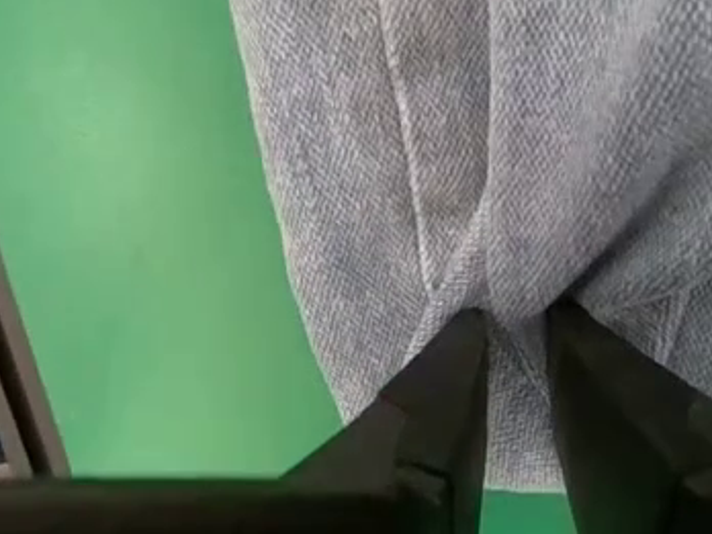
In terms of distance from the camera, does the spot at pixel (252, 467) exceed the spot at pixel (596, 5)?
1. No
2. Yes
2
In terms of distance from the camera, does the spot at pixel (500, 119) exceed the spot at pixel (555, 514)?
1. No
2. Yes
1
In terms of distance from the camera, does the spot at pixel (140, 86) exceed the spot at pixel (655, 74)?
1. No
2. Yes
2
